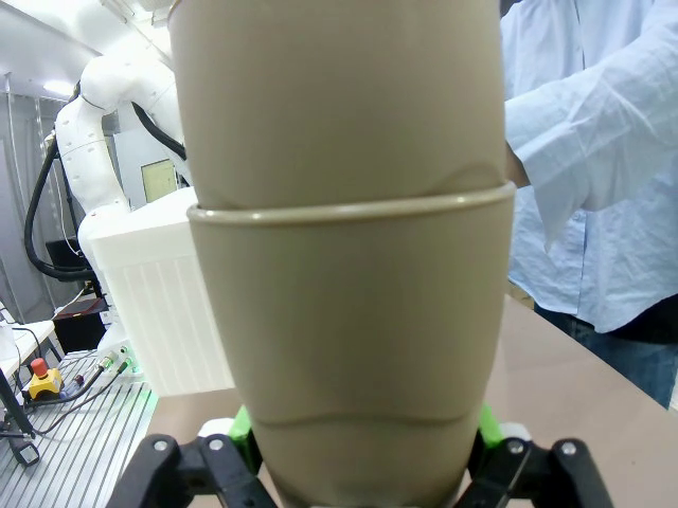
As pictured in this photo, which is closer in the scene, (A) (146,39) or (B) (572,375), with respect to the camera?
(B) (572,375)

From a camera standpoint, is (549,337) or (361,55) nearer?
(361,55)

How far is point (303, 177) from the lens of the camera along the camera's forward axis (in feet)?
0.187

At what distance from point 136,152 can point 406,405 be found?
3770mm

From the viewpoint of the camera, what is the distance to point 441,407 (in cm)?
7.4

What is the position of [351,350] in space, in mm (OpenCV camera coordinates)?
(3, 15, 66)

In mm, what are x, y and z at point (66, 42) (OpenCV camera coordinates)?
(-2478, -2070, 2526)

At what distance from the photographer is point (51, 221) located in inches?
145.55

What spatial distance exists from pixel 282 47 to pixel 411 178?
28mm

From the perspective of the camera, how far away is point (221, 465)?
0.275 feet

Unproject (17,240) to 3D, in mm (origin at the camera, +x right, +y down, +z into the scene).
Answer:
(-3423, -263, 3193)

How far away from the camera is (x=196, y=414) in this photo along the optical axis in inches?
18.22

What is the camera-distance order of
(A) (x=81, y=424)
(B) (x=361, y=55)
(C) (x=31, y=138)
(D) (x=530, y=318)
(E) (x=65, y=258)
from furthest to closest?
(C) (x=31, y=138) > (E) (x=65, y=258) > (A) (x=81, y=424) > (D) (x=530, y=318) > (B) (x=361, y=55)

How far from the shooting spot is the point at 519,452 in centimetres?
8.3

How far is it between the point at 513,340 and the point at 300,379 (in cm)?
45.0

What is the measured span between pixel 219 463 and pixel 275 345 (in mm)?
42

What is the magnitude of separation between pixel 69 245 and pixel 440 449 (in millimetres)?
2916

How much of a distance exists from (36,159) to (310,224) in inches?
200.28

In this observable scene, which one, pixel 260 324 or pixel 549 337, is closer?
pixel 260 324

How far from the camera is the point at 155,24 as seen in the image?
2.699m

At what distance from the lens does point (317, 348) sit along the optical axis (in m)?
0.066

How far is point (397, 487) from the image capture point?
8.1 centimetres

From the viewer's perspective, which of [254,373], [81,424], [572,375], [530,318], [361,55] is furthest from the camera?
[81,424]
